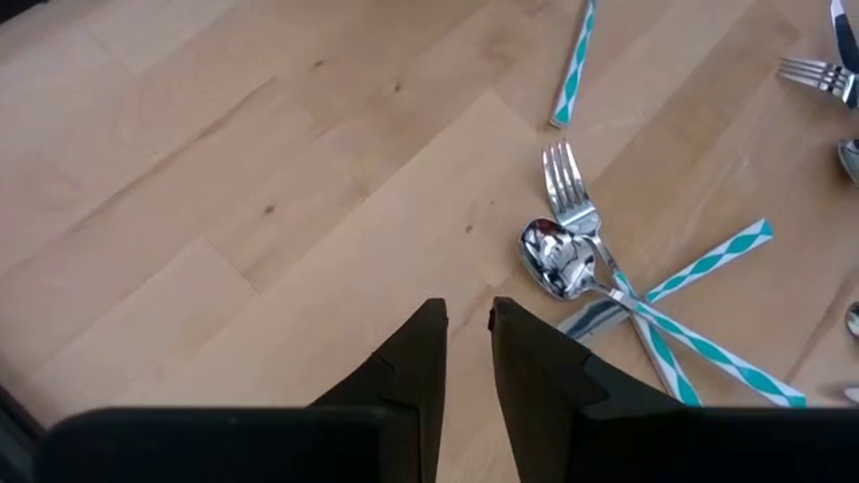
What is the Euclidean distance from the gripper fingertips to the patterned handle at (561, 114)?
about 22.8 centimeters
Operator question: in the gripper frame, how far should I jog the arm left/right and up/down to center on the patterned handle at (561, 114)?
7.6 centimeters to the right, 3.9 centimeters up
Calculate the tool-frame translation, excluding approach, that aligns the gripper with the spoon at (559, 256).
6.3 centimeters to the right, 3.7 centimeters down
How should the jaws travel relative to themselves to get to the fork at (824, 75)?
30.2 centimeters to the right, 6.6 centimeters up, 27.5 centimeters forward
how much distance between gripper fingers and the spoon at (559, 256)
about 15.7 centimeters
